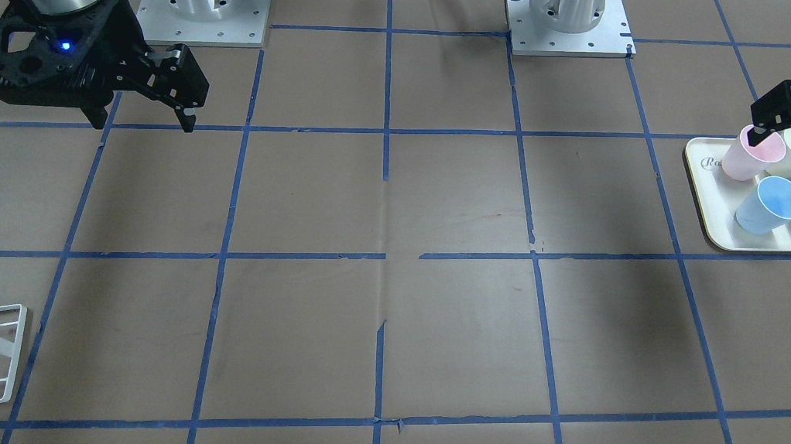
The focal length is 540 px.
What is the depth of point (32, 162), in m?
0.906
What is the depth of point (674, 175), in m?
0.951
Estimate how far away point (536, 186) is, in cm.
93.2
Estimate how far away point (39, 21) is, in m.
0.397
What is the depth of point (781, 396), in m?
0.772
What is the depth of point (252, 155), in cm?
93.8
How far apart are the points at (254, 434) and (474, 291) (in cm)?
36.4
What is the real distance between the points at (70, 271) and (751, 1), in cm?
141.1
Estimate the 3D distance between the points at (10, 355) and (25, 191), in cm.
27.4
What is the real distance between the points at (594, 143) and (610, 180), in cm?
7.8
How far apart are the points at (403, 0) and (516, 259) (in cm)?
61.0
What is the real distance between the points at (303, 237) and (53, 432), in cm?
41.0
